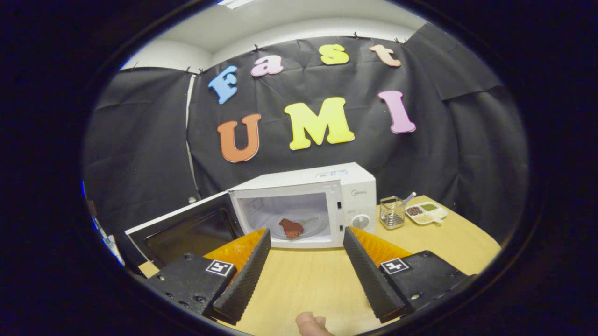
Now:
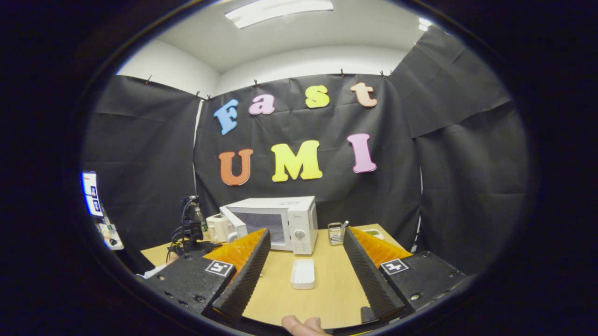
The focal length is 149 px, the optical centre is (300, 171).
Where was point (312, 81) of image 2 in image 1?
[325, 42]
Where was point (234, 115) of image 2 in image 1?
[233, 80]
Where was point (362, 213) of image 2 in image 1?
[403, 183]
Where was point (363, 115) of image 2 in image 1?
[390, 74]
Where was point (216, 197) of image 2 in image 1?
[218, 180]
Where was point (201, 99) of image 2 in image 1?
[192, 74]
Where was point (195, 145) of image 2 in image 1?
[189, 123]
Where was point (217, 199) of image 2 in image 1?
[220, 181]
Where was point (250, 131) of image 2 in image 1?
[254, 95]
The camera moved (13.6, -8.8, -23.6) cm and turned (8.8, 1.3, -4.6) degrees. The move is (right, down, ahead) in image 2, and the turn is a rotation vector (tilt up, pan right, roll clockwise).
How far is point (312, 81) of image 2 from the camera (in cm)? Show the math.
Match in image 1: (325, 42)
Lens distortion: too large to triangulate
Estimated depth ≈ 108.2 cm
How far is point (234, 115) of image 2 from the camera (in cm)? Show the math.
Match in image 1: (233, 80)
Lens distortion: too large to triangulate
Estimated depth ≈ 114.1 cm
